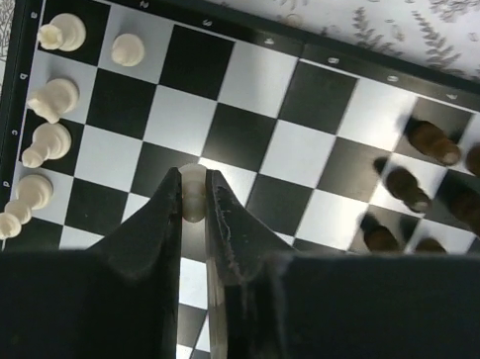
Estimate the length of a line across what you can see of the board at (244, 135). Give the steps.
Real size ≈ 24.8 cm
Edge pixels: (1, 98), (465, 169)
Size in pixels = sqrt((465 - 1)^2 + (169 - 98)^2) = 469 px
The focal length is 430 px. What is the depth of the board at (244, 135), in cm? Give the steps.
Depth = focal length * real size / size in pixels = 430 * 24.8 / 469 = 22.7 cm
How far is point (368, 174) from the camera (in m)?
0.229
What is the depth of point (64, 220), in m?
0.243
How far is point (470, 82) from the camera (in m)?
0.213
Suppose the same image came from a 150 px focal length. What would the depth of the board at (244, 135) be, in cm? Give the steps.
Depth = focal length * real size / size in pixels = 150 * 24.8 / 469 = 7.9 cm
